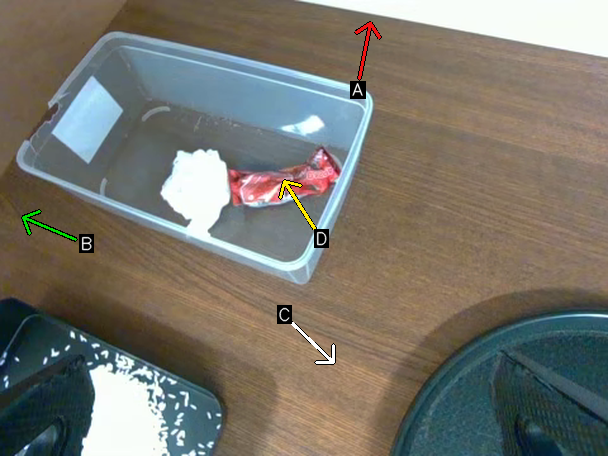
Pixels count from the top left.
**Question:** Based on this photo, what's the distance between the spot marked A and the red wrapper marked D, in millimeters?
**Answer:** 274 millimeters

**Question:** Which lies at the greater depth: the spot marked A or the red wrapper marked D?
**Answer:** The spot marked A

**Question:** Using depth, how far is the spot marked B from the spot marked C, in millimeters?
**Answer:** 406 millimeters

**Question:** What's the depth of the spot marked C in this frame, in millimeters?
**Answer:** 384 millimeters

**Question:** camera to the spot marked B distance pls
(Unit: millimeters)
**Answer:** 487 millimeters

